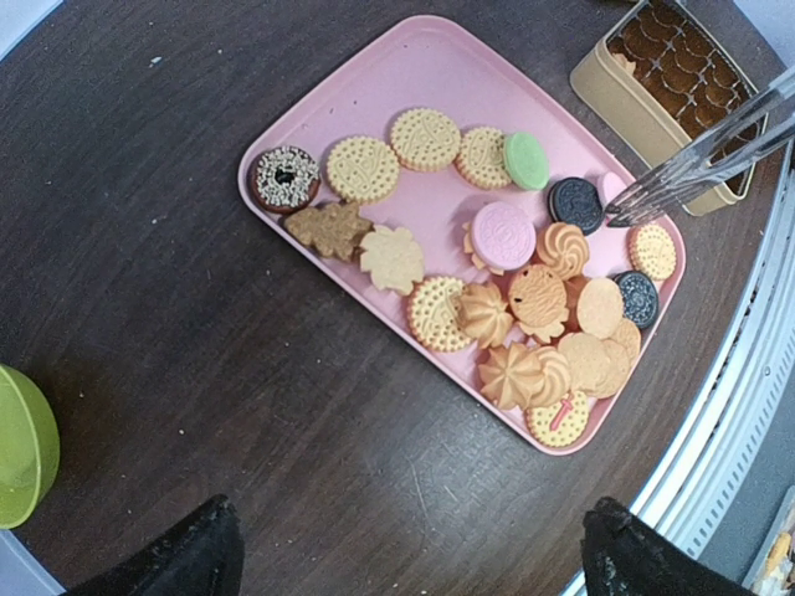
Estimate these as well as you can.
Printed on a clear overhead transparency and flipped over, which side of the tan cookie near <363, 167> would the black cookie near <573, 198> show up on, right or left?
left
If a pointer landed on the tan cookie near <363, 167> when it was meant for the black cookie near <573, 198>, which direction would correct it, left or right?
right
